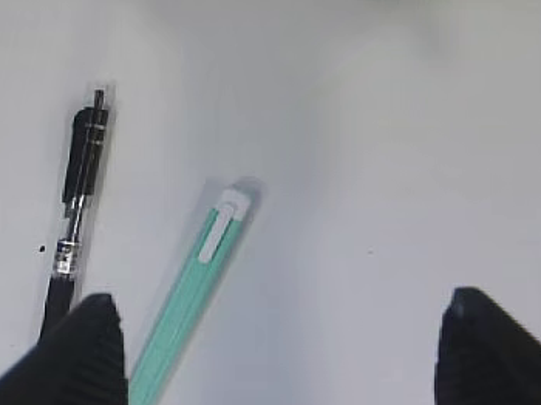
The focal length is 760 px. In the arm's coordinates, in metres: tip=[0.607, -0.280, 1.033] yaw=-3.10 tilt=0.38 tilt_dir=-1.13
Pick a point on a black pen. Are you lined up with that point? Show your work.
Black pen: pixel (91, 118)
Going straight down, the gripper lands at: (342, 169)
Error right in the picture ≈ -0.120 m
Error up in the picture ≈ 0.024 m
Picture right, in the arm's axes = (cos(yaw), sin(yaw)) = (cos(-3.10), sin(-3.10)) = (-0.999, -0.042)
Picture up, in the arm's axes = (-sin(yaw), cos(yaw)) = (0.042, -0.999)
Move = error right · picture right + error up · picture up = -0.120 · (-0.999, -0.042) + 0.024 · (0.042, -0.999) = (0.121, -0.019) m
Target = tip + move = (0.607, -0.280) + (0.121, -0.019) = (0.728, -0.299) m
Distance to move = √(0.121² + (-0.019)²) = 0.122 m
Lined up (within 0.02 m)? 0.122 ≥ 0.02, so no
